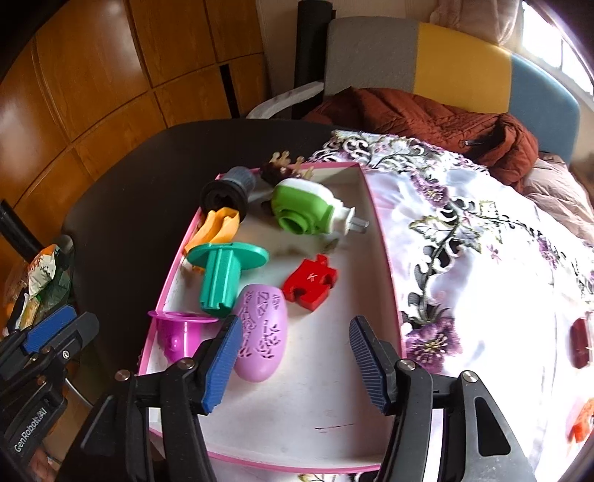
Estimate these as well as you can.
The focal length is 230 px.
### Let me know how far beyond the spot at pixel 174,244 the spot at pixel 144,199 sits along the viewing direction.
8.2 centimetres.

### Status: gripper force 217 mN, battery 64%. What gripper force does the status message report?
The reported gripper force is 217 mN.

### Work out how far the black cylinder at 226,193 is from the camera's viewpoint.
23.1 centimetres.

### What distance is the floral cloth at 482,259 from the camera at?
18.4 centimetres.

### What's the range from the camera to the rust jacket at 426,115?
50.2 centimetres.

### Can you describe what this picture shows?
A shallow tray of colourful plastic objects sits on a dark table beside a floral cloth, with black gripper jaws in the foreground and a chair or bed with a multicoloured backrest behind.

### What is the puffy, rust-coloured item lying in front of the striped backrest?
It looks like a quilted jacket.

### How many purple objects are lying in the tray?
Two purple objects.

